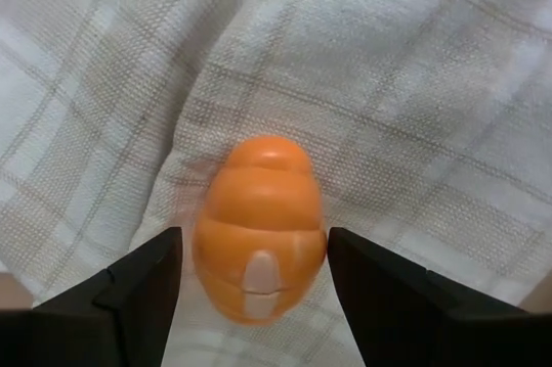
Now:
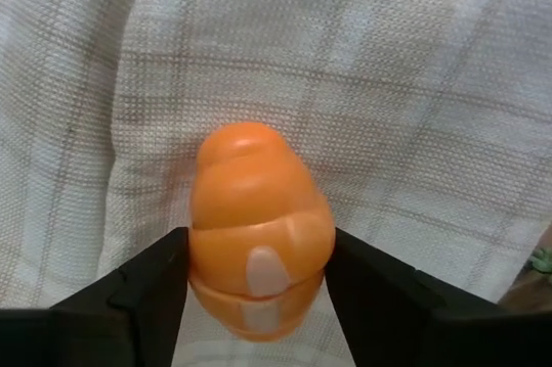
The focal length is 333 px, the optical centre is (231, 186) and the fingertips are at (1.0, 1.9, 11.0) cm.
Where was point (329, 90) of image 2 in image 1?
[370, 134]
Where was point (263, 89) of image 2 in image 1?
[316, 121]
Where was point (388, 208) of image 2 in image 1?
[395, 245]
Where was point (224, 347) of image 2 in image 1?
[218, 340]
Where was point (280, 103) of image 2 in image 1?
[326, 137]
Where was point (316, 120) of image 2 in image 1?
[353, 157]
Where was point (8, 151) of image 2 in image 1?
[80, 123]
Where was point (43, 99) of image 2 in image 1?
[128, 87]
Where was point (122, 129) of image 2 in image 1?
[187, 127]
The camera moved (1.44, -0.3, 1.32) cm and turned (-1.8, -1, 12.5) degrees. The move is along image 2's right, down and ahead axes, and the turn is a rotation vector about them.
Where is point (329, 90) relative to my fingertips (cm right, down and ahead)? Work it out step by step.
Same point in image 1: (370, 134)
Lens distortion: small
With the camera's turn undone = (370, 134) rotated by (1.8, 1, -12.5) degrees = (362, 93)
Parallax in x = 362 - 329 = 33 px
Pixels from centre = 362 - 231 = 131 px
Depth = (focal length * move right - pixels from centre * move ahead) / parallax = (333 * 1.44 - 131 * 1.32) / 33 = (479.52 - 172.92) / 33 = 306.6 / 33 = 9.3 cm
Right of the camera = (x - centre x) * depth / focal length = (329 - 231) * 9.3 / 333 = 2.7 cm
Down from the camera = (y - centre y) * depth / focal length = (90 - 186) * 9.3 / 333 = -2.7 cm
Offset = (right, down, depth) - fingertips = (2.7, -2.7, 9.3) - (1.0, 1.9, 11.0) = (1.7, -4.6, -1.7) cm
Is that point where the fingertips would close? no
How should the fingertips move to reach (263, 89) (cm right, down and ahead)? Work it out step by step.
Same point in image 1: (316, 121)
Lens distortion: small
With the camera's turn undone = (316, 121) rotated by (1.8, 1, -12.5) degrees = (305, 92)
Parallax in x = 305 - 263 = 42 px
Pixels from centre = 305 - 231 = 74 px
Depth = (focal length * move right - pixels from centre * move ahead) / parallax = (333 * 1.44 - 74 * 1.32) / 42 = (479.52 - 97.68) / 42 = 381.84 / 42 = 9.1 cm
Right of the camera = (x - centre x) * depth / focal length = (263 - 231) * 9.1 / 333 = 0.9 cm
Down from the camera = (y - centre y) * depth / focal length = (89 - 186) * 9.1 / 333 = -2.7 cm
Offset = (right, down, depth) - fingertips = (0.9, -2.7, 9.1) - (1.0, 1.9, 11.0) = (-0.1, -4.6, -1.9) cm
Is that point where the fingertips would close? no
